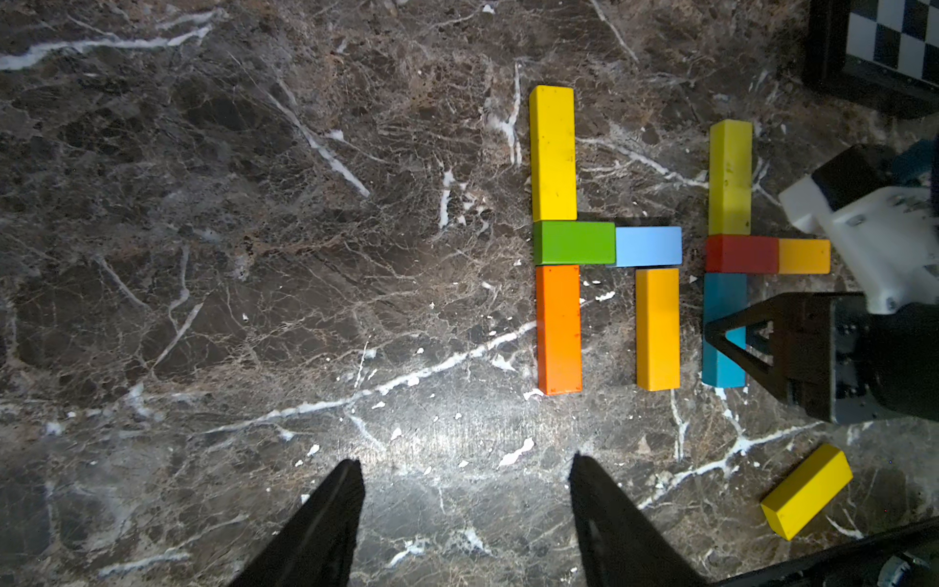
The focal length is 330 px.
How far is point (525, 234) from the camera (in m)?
0.250
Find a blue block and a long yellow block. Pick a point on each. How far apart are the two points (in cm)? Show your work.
Blue block: pixel (647, 245), depth ≈ 25.7 cm
Long yellow block: pixel (657, 282), depth ≈ 25.9 cm
Offset across the image ≈ 2.8 cm
Depth offset = 25.9 − 25.7 = 0.2 cm
Straight-line distance = √(offset across the image² + depth offset²) = √(2.8² + 0.2²) = 2.8 cm
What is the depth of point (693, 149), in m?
0.283
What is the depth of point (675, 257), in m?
0.263
